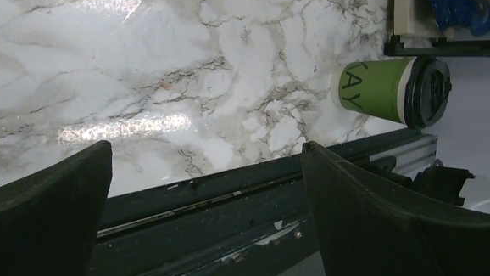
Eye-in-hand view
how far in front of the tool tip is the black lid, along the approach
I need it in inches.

7.1 inches or so.

